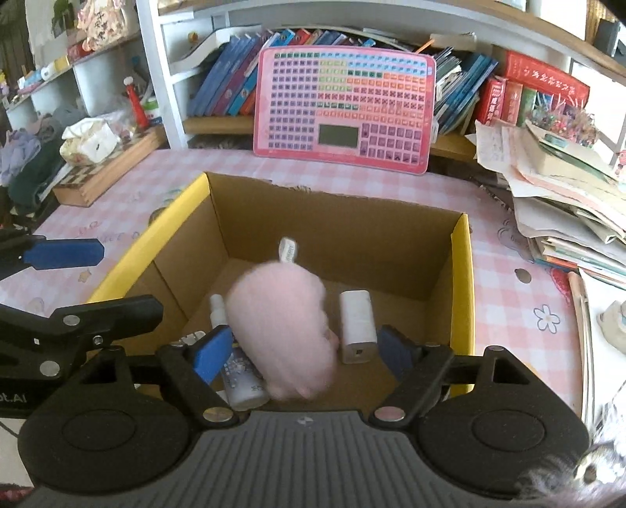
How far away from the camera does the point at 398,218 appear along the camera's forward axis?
0.225m

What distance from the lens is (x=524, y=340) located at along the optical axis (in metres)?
0.241

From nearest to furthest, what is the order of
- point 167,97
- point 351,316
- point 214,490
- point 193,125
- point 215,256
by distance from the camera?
1. point 214,490
2. point 351,316
3. point 215,256
4. point 167,97
5. point 193,125

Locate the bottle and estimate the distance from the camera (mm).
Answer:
(234, 367), 217 mm

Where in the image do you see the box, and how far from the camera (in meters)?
[462,281], 0.169 meters

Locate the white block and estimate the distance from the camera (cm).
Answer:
(356, 324), 22.7 cm

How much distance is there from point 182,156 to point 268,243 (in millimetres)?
399

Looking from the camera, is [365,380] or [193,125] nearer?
[365,380]

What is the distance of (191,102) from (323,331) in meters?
0.634

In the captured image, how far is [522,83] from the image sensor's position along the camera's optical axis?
37.4 cm

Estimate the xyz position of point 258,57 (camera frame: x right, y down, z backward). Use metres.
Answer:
(-0.081, -0.377, -0.444)

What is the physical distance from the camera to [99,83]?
0.642 m

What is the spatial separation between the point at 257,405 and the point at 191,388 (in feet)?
0.549

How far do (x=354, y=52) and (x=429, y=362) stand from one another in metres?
0.506

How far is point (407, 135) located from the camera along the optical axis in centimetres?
43.7

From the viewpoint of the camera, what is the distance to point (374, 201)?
223mm

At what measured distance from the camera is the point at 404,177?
45.5cm

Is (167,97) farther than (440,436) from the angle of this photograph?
Yes

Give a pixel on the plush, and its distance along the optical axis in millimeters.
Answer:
[282,328], 201 millimeters

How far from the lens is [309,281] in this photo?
225 millimetres

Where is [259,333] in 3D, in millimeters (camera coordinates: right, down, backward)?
(-30, 52, -202)
